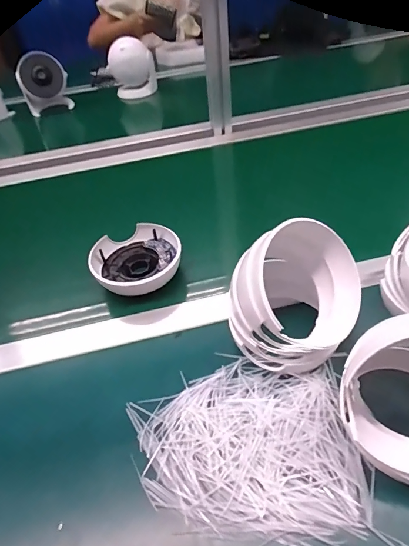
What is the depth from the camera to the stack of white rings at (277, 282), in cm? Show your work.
Edge pixels: (296, 217), (296, 374)
Real span parallel to the image plane ~ 15.4 cm
Span in the image = 374 - 217 = 157 px
Focal length ~ 360 px
Distance = focal length * real span / span in the image = 360 * 15.4 / 157 = 35.3 cm
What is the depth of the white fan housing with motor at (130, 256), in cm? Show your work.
Edge pixels: (87, 259), (180, 259)
Real span parallel to the image plane ~ 12.4 cm
Span in the image = 180 - 87 = 93 px
Distance = focal length * real span / span in the image = 360 * 12.4 / 93 = 48.0 cm
